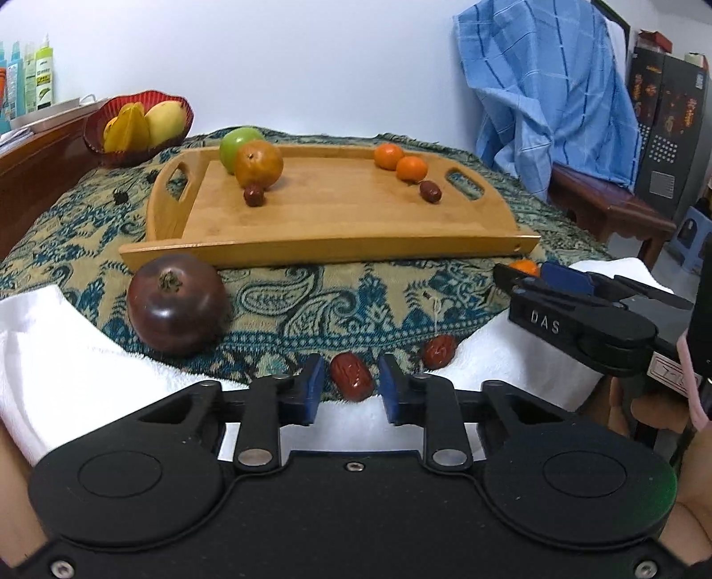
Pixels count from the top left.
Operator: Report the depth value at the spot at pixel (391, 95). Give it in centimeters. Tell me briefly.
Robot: The depth of the spot at pixel (391, 95) is 76.2 cm.
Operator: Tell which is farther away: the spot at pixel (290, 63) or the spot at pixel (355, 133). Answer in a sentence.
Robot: In terms of distance to the camera, between the spot at pixel (290, 63) and the spot at pixel (355, 133) the larger belongs to the spot at pixel (355, 133).
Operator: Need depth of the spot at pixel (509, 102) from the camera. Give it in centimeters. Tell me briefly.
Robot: The depth of the spot at pixel (509, 102) is 64.2 cm.
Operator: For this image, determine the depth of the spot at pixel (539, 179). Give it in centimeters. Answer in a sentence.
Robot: Looking through the camera, the spot at pixel (539, 179) is about 67.2 cm away.
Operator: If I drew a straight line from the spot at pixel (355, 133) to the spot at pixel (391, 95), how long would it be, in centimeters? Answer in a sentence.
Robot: Taking depth into account, the spot at pixel (355, 133) and the spot at pixel (391, 95) are 14.2 cm apart.
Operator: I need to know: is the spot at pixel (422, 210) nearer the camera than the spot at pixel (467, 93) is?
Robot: Yes
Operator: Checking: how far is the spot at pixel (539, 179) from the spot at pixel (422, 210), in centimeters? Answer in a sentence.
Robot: A straight line from the spot at pixel (539, 179) to the spot at pixel (422, 210) would be 51.6 cm long.
